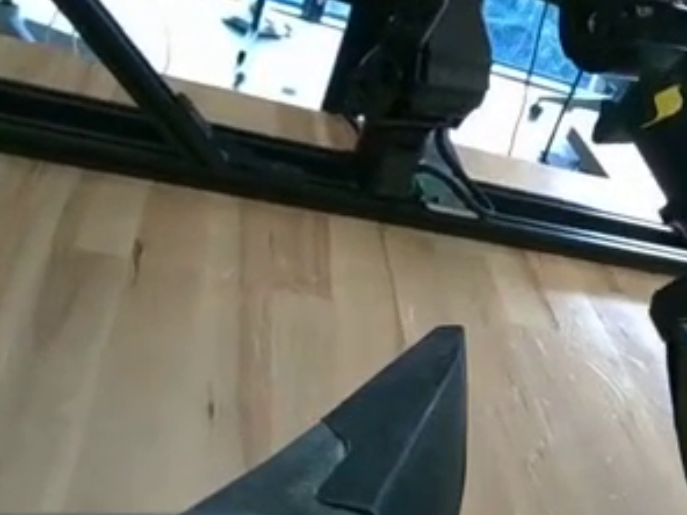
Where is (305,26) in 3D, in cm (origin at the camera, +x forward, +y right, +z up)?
(307.9, -14.1, 93.1)

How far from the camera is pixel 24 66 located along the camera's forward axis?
66.2cm

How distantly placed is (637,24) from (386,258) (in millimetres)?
278

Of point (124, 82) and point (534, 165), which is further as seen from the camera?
point (534, 165)

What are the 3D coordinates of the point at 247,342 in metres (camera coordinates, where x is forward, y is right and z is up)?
(0.471, -0.054, -0.050)

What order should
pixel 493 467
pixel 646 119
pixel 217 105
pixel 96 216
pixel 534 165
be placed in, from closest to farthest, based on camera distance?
1. pixel 646 119
2. pixel 493 467
3. pixel 96 216
4. pixel 217 105
5. pixel 534 165

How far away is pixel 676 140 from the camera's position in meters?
0.348

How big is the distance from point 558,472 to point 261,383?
7.15 inches

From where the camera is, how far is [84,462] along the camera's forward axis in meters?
0.380

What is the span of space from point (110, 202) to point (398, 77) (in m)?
0.216

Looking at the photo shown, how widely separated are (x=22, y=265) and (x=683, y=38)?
0.392 meters

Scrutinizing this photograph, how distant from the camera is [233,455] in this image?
0.401 m

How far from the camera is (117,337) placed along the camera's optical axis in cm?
45.2

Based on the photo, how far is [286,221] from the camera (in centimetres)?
58.9

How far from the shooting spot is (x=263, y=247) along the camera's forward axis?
55.6 centimetres

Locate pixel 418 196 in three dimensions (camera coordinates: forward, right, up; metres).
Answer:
(0.628, 0.065, 0.052)

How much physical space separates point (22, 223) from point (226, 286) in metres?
0.127

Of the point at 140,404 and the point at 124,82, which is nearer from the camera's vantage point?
the point at 140,404

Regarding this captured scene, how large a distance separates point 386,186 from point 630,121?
268 millimetres

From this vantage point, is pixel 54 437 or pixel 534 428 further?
pixel 534 428

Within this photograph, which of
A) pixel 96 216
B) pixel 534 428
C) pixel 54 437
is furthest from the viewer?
pixel 96 216

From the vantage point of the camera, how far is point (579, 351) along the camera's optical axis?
54.7 cm

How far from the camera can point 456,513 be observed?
9.4cm
